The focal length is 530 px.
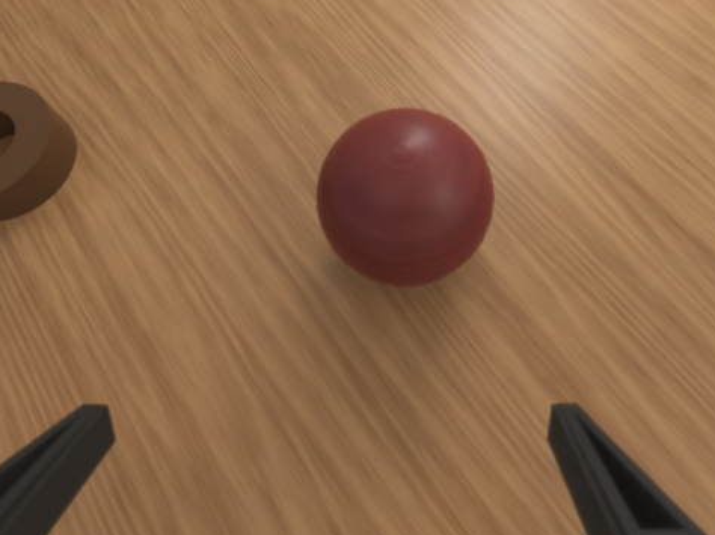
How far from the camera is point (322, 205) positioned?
186mm

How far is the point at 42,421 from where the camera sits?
0.219 meters

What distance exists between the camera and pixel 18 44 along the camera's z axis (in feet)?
0.973

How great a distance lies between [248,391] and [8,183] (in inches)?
5.51

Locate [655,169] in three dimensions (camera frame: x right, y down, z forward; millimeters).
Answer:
(134, -44, 227)

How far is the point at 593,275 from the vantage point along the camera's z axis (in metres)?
0.213

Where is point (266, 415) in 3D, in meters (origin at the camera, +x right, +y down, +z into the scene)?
(-0.035, 0.058, 0.209)

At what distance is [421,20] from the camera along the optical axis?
0.895 ft

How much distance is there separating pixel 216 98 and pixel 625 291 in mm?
212

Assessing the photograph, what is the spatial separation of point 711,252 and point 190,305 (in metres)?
0.221

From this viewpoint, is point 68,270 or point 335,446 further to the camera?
point 68,270

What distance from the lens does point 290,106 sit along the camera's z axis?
0.262 metres

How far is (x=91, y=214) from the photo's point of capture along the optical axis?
25.2cm

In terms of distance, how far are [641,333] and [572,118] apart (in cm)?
10.6

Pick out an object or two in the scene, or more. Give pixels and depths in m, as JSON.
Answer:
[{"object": "ball", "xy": [405, 196], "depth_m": 0.166}]

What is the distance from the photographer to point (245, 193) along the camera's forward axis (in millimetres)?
247

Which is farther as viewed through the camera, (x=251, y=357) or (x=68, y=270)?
(x=68, y=270)
